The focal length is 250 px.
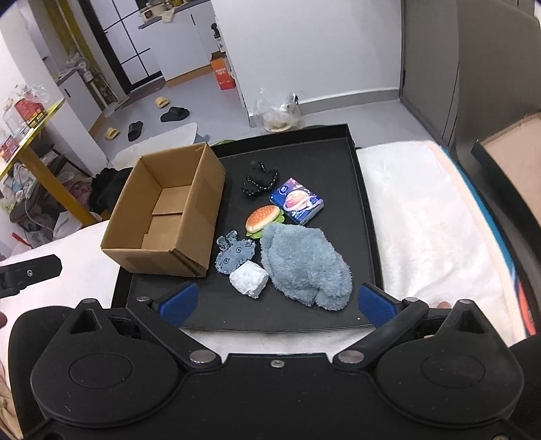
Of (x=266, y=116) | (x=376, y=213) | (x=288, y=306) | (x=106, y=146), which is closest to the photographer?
(x=288, y=306)

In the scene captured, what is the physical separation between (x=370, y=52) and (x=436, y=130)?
1.746 ft

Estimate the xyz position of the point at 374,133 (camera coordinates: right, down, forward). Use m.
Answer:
(0.495, -0.452, 1.160)

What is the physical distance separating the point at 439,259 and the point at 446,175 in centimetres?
16.1

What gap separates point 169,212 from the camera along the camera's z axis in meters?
0.445

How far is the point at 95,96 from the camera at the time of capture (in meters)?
2.033

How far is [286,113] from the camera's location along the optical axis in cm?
118.3

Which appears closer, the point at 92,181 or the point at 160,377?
the point at 160,377

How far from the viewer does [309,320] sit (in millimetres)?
302

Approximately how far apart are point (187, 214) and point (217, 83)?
6.398 feet

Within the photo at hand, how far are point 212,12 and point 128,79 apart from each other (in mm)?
1462

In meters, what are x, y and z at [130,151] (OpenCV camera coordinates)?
(-1.055, -0.511, 1.539)

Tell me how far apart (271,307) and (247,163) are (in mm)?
282

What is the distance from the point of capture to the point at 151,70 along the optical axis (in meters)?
2.316

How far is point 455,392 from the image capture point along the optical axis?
0.035 metres

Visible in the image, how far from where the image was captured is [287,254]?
0.301m

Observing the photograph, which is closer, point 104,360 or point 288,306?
point 104,360

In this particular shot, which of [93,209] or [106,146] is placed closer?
[93,209]

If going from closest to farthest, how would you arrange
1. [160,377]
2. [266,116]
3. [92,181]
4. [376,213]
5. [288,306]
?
[160,377]
[288,306]
[376,213]
[266,116]
[92,181]

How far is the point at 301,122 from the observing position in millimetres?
1268

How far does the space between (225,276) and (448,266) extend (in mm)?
324

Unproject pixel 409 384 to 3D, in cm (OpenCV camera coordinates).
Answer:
(2.9, 3.6, 4.2)

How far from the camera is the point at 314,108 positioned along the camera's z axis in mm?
1294
